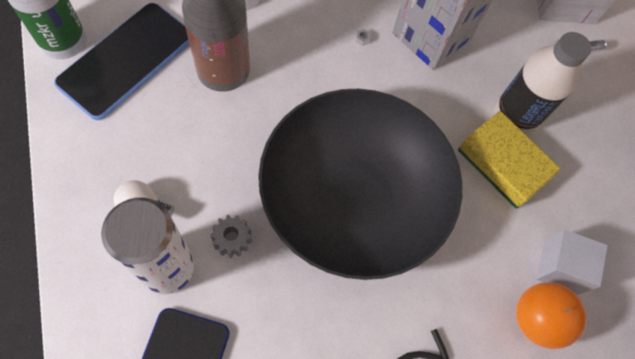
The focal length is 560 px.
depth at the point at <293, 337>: 53 cm.
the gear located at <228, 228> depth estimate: 55 cm.
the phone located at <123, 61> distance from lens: 62 cm.
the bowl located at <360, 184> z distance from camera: 59 cm.
